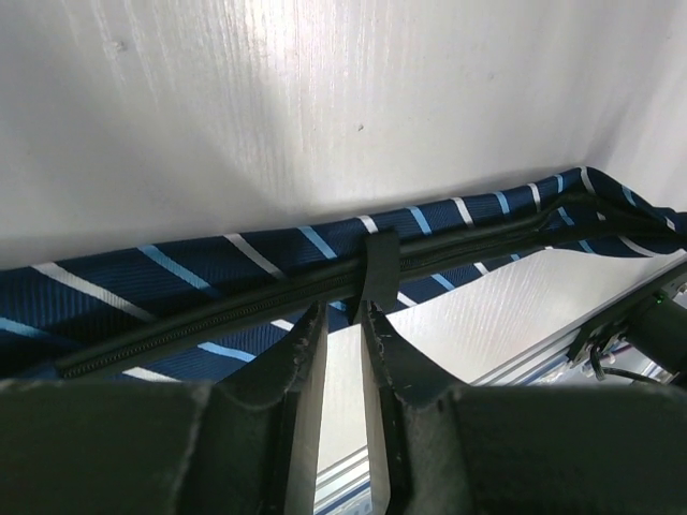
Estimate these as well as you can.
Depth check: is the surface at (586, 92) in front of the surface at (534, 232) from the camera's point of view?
Yes.
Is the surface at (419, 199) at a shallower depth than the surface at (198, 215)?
No.
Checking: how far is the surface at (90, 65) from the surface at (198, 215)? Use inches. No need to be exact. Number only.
2
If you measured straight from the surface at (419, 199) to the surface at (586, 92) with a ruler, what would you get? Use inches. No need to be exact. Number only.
4
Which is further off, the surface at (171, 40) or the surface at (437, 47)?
surface at (437, 47)
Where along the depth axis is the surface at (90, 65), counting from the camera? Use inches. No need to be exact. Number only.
3
